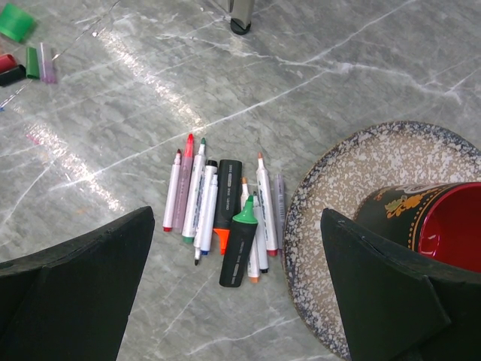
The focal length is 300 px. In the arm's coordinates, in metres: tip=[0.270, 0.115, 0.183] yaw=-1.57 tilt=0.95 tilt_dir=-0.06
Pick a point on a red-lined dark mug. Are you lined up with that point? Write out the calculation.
Red-lined dark mug: at (449, 216)
Where the gripper would land, going straight down: (229, 207)
Offset right in the image: about 0.214 m
Offset up in the image: about -0.007 m
Image right, in the arm's axes = (cos(yaw), sin(yaw)) = (cos(-1.57), sin(-1.57)) = (0.001, -1.000)
Image up, in the arm's axes = (-sin(yaw), cos(yaw)) = (1.000, 0.001)
Move = offset right * image right + offset up * image up = 0.214 * (0.001, -1.000) + (-0.007) * (1.000, 0.001) = (-0.007, -0.214) m
Goal = tip + move = (0.270, 0.115) + (-0.007, -0.214) = (0.263, -0.099) m
Length of the move = sqrt((-0.007)^2 + (-0.214)^2) = 0.214 m
Lined up (within 0.02 m)? 0.214 >= 0.02, so no
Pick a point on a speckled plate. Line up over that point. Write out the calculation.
Speckled plate: at (400, 152)
Where the gripper would land, going straight down: (229, 207)
Offset right in the image: about 0.193 m
Offset up in the image: about 0.062 m
Image right, in the arm's axes = (cos(yaw), sin(yaw)) = (cos(-1.57), sin(-1.57)) = (0.001, -1.000)
Image up, in the arm's axes = (-sin(yaw), cos(yaw)) = (1.000, 0.001)
Move = offset right * image right + offset up * image up = 0.193 * (0.001, -1.000) + 0.062 * (1.000, 0.001) = (0.062, -0.193) m
Goal = tip + move = (0.270, 0.115) + (0.062, -0.193) = (0.332, -0.078) m
Length of the move = sqrt(0.062^2 + (-0.193)^2) = 0.203 m
Lined up before moving (within 0.02 m)? 0.203 >= 0.02, so no
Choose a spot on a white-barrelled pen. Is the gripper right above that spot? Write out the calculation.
White-barrelled pen: at (176, 167)
Where the gripper would land, going straight down: (229, 207)
Offset right in the image: about -0.056 m
Offset up in the image: about 0.041 m
Image right, in the arm's axes = (cos(yaw), sin(yaw)) = (cos(-1.57), sin(-1.57)) = (0.001, -1.000)
Image up, in the arm's axes = (-sin(yaw), cos(yaw)) = (1.000, 0.001)
Move = offset right * image right + offset up * image up = -0.056 * (0.001, -1.000) + 0.041 * (1.000, 0.001) = (0.041, 0.056) m
Goal = tip + move = (0.270, 0.115) + (0.041, 0.056) = (0.311, 0.171) m
Length of the move = sqrt(0.041^2 + 0.056^2) = 0.069 m
Lined up (within 0.02 m)? 0.069 >= 0.02, so no
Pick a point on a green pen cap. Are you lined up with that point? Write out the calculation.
Green pen cap: at (16, 22)
Where the gripper would land, going straight down: (229, 207)
Offset right in the image: about -0.220 m
Offset up in the image: about 0.187 m
Image right, in the arm's axes = (cos(yaw), sin(yaw)) = (cos(-1.57), sin(-1.57)) = (0.001, -1.000)
Image up, in the arm's axes = (-sin(yaw), cos(yaw)) = (1.000, 0.001)
Move = offset right * image right + offset up * image up = -0.220 * (0.001, -1.000) + 0.187 * (1.000, 0.001) = (0.187, 0.220) m
Goal = tip + move = (0.270, 0.115) + (0.187, 0.220) = (0.457, 0.335) m
Length of the move = sqrt(0.187^2 + 0.220^2) = 0.289 m
Lined up (within 0.02 m)? 0.289 >= 0.02, so no
